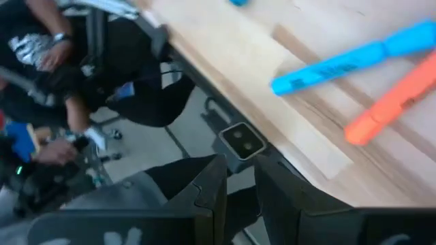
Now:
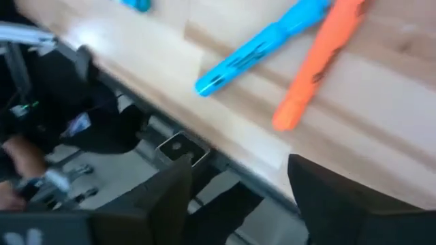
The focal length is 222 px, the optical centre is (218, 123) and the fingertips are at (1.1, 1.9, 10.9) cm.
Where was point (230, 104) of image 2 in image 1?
[300, 107]
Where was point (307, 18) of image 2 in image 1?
[416, 45]
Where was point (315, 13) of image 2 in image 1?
[426, 42]
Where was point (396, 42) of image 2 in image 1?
out of view
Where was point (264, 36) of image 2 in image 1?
[363, 52]
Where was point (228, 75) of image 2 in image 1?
[308, 81]
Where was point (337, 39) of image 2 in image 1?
out of view
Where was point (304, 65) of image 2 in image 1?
[395, 88]
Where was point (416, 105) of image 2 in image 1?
out of view
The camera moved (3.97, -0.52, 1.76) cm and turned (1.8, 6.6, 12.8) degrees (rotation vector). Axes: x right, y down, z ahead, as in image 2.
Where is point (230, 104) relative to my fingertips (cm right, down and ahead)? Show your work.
Same point in image 1: (300, 107)
Lens distortion: small
Without the rotation = (300, 107) rotated by (-1.8, -6.6, -12.8) degrees = (267, 100)
Shift in x = 267 − 230 = 37 px
Pixels from centre = 267 − 218 = 49 px
Depth = (focal length × move right − pixels from centre × move ahead) ÷ shift = (222 × 3.97 − 49 × 1.76) ÷ 37 = (881.34 − 86.24) ÷ 37 = 795.1 ÷ 37 = 21.5 cm
Right of the camera = (x − centre x) × depth ÷ focal length = (230 − 218) × 21.5 ÷ 222 = 1.2 cm
Down from the camera = (y − centre y) × depth ÷ focal length = (104 − 123) × 21.5 ÷ 222 = -1.8 cm
Offset = (right, down, depth) − fingertips = (1.2, -1.8, 21.5) − (1.1, 1.9, 10.9) = (0.1, -3.7, 10.6) cm
Between the fingers? no
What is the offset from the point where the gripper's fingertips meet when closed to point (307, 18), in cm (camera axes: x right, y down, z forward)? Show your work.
Same point in image 1: (416, 45)
Lens distortion: small
Without the rotation = (416, 45) rotated by (-1.8, -6.6, -12.8) degrees = (354, 24)
Shift in x = 354 − 307 = 47 px
Pixels from centre = 354 − 218 = 136 px
Depth = (focal length × move right − pixels from centre × move ahead) ÷ shift = (222 × 3.97 − 136 × 1.76) ÷ 47 = (881.34 − 239.36) ÷ 47 = 641.98 ÷ 47 = 13.7 cm
Right of the camera ≈ 5.6 cm
Down from the camera ≈ -6.6 cm
Offset = (right, down, depth) − fingertips = (5.6, -6.6, 13.7) − (1.1, 1.9, 10.9) = (4.5, -8.5, 2.8) cm
Between the fingers? no
